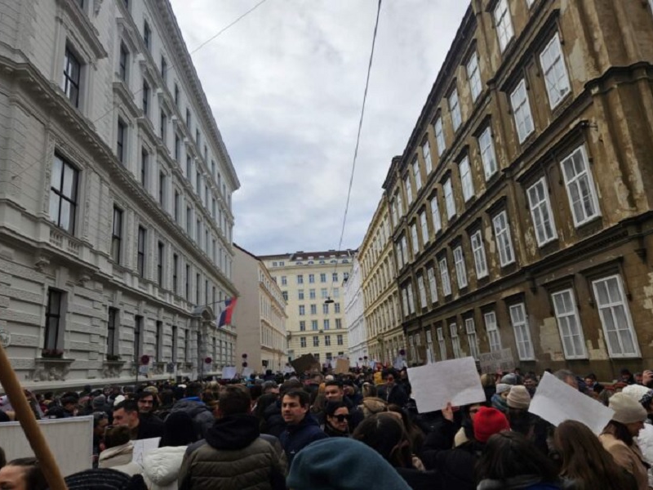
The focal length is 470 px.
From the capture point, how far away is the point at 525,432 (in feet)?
14.7

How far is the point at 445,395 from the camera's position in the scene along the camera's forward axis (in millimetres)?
4506

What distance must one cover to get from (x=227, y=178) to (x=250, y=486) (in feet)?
158

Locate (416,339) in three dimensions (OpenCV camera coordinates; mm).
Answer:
(6334, 6611, 32530)

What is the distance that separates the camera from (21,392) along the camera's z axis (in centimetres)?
126

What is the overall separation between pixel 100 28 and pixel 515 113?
16.6 m

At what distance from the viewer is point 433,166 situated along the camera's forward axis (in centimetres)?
2576

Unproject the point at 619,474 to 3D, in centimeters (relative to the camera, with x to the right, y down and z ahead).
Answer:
(166, 130, 260)

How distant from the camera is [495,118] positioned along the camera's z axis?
17.2 meters

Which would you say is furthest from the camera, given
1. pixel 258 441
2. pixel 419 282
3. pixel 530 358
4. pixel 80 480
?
pixel 419 282

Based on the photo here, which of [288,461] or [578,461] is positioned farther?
[288,461]

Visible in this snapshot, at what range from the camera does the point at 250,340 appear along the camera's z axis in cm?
5340

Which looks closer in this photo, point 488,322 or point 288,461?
point 288,461

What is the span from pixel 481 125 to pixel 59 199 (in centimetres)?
1557

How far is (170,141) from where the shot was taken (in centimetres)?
2847

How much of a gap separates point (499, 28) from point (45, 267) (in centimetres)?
1726

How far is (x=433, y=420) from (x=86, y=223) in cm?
1485

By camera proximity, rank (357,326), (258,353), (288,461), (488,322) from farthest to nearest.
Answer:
1. (357,326)
2. (258,353)
3. (488,322)
4. (288,461)

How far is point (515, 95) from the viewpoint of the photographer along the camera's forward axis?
16.0 metres

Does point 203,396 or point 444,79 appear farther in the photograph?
point 444,79

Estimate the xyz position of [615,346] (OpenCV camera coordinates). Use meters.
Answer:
(7.16, 2.52, 11.38)

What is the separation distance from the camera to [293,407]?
444 cm

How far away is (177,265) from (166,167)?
5.98 m
